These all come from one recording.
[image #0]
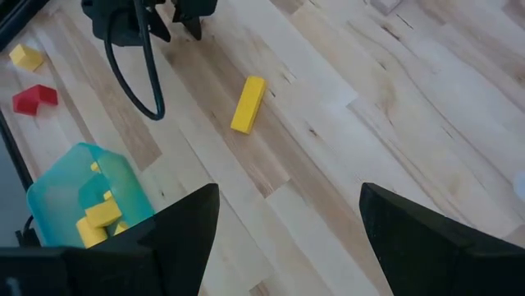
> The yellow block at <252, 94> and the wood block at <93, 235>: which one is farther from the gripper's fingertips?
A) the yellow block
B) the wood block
B)
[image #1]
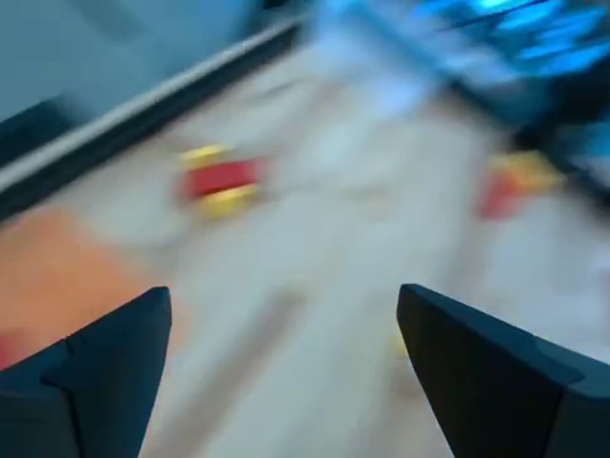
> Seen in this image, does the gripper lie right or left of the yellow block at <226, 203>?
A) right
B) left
A)
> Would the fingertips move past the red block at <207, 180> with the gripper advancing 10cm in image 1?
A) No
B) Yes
A)
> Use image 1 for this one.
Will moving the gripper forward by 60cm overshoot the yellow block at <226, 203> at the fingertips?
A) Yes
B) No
A)
